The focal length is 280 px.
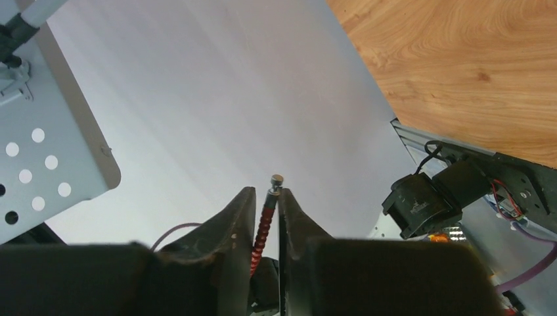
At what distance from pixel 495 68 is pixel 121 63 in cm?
74.4

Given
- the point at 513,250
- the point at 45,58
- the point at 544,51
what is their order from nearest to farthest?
the point at 544,51, the point at 45,58, the point at 513,250

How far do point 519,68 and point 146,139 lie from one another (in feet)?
2.43

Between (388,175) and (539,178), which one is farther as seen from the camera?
(388,175)

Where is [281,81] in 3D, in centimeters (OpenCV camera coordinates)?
(1.4, -18.4, 69.7)

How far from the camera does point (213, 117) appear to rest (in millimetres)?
721

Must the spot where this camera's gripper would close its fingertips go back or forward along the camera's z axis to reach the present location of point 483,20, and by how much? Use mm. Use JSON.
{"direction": "forward", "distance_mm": 109}

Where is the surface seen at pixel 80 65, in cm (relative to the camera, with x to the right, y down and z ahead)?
(-48.7, -22.6, 69.6)

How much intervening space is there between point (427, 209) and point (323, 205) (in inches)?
15.32

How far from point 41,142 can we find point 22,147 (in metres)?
0.03

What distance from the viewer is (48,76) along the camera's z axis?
38.7 centimetres

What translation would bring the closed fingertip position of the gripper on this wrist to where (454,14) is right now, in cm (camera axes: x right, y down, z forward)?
(19.0, -16.4, 13.7)

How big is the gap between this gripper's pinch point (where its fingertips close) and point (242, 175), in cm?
61.4

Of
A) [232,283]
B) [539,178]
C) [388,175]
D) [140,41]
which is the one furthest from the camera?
[388,175]

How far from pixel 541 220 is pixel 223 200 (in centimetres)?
64.0

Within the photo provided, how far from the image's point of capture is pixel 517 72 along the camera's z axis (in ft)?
0.86

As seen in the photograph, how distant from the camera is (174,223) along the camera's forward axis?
0.79 metres

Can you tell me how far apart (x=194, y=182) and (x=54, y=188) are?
1.256 ft

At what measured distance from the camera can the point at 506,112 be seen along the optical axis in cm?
30.8

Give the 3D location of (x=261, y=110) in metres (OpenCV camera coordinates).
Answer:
(-0.037, -0.115, 0.716)

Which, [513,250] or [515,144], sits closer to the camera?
[515,144]

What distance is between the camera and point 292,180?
2.485 feet

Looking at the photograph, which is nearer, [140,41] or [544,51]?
[544,51]

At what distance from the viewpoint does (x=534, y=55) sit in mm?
234

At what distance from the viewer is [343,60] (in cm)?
68.2

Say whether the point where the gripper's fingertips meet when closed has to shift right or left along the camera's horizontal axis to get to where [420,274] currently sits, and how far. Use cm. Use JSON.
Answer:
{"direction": "right", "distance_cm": 2.2}

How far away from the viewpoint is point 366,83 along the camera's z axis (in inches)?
27.34
